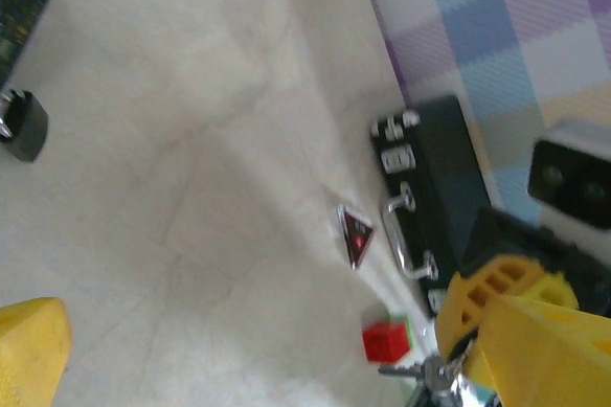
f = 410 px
Looking through the camera, the black case located at x=426, y=156 is about 0.50 metres away.
To line up with the black case located at x=426, y=156, the gripper must shift right.
